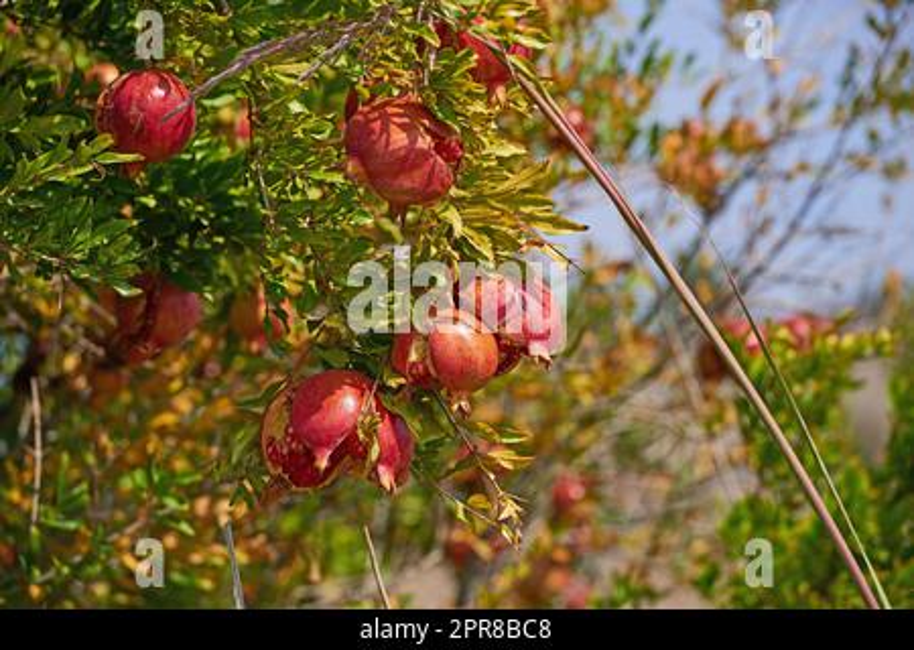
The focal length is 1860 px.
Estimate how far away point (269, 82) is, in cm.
149.2
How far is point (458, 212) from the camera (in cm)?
139.4
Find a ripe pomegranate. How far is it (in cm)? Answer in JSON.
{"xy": [401, 151], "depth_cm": 134.9}
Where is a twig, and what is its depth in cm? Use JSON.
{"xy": [701, 321], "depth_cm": 131.5}
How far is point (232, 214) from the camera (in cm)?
172.5
